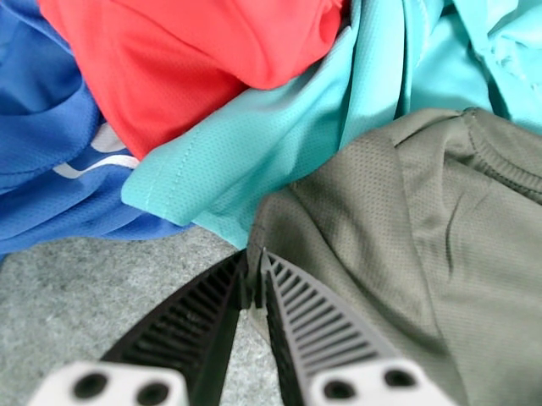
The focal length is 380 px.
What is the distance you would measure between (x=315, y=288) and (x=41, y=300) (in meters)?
0.111

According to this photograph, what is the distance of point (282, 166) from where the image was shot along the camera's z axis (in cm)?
15.0

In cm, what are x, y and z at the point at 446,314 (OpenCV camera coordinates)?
(7.5, 4.7, 16.4)

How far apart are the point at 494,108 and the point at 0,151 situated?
0.202 meters

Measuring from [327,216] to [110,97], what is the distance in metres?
0.086

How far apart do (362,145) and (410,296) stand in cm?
6.0

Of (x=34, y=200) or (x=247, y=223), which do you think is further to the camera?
(x=247, y=223)

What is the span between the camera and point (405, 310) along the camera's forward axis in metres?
0.146

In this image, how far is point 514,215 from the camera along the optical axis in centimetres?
17.2

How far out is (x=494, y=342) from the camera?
0.169m

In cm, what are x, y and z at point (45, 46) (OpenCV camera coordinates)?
(-8.4, -5.8, 14.2)

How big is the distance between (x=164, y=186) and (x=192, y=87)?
3.8 cm

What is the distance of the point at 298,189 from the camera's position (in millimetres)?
151

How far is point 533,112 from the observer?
0.179 meters

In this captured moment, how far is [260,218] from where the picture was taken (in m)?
0.142

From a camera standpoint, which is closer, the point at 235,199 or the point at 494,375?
the point at 235,199

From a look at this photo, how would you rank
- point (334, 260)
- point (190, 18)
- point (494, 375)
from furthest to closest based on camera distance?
point (494, 375)
point (334, 260)
point (190, 18)

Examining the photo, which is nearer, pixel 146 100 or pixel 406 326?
pixel 146 100

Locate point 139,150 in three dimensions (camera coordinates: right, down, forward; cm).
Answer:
(-4.6, -1.9, 13.3)

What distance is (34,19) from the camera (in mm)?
136

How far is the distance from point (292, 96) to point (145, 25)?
0.053 meters

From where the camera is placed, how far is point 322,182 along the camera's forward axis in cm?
14.5

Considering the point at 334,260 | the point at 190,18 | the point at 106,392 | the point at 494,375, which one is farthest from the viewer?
the point at 494,375
